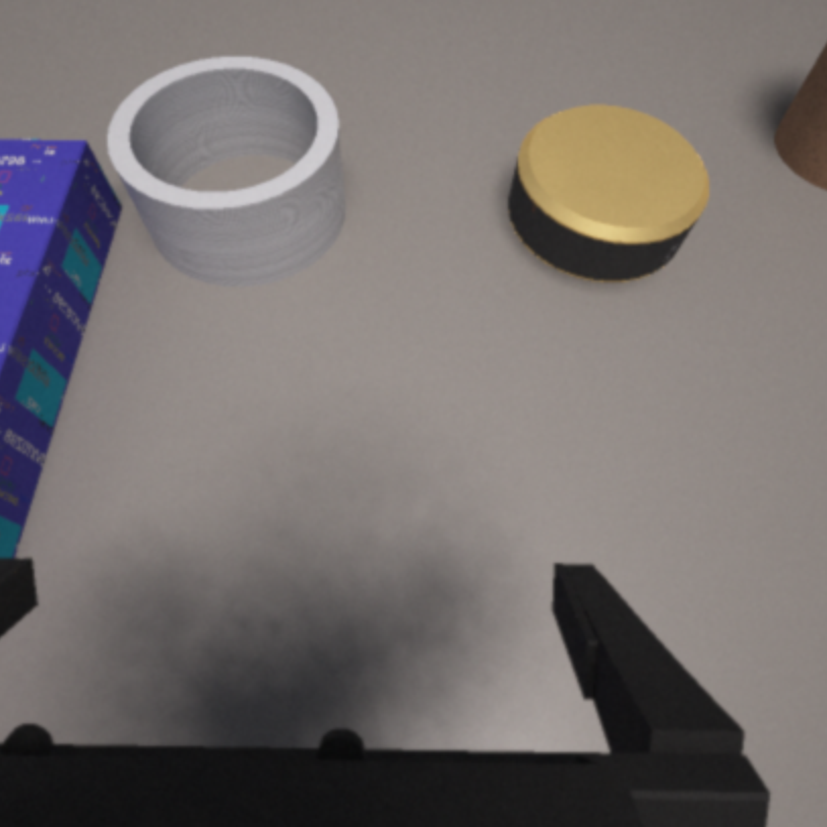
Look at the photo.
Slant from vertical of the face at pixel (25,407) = 0°
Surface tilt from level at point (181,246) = 90°
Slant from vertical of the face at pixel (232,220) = 0°
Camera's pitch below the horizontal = 65°
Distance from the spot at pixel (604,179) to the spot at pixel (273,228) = 0.142 metres
